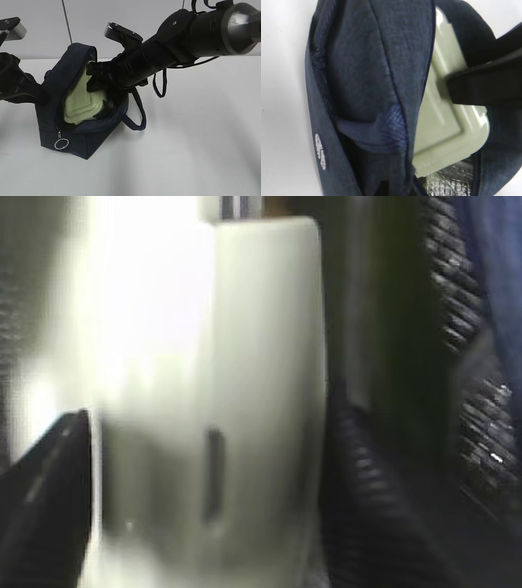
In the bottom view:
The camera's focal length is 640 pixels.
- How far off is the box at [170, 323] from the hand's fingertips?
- around 3.1 cm
